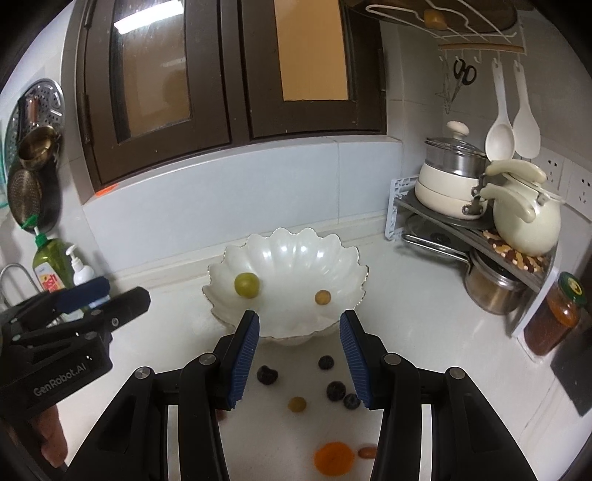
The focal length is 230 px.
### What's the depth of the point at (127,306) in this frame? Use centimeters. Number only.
11.1

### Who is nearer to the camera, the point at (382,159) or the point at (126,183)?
point at (126,183)

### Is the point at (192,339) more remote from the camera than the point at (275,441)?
yes

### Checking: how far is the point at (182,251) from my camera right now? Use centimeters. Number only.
47.1

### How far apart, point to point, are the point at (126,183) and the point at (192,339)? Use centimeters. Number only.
34.8

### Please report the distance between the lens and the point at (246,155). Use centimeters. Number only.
40.9

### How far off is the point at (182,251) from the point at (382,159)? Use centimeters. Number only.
51.7

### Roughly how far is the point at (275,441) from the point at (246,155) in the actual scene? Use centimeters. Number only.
47.5

